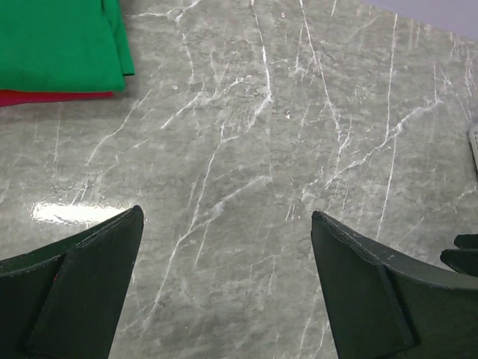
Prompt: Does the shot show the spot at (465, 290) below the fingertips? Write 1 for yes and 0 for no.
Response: 1

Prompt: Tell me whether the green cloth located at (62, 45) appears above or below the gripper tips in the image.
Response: above

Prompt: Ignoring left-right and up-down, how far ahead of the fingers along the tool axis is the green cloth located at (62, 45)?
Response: about 21.8 centimetres

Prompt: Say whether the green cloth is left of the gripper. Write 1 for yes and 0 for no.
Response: 1

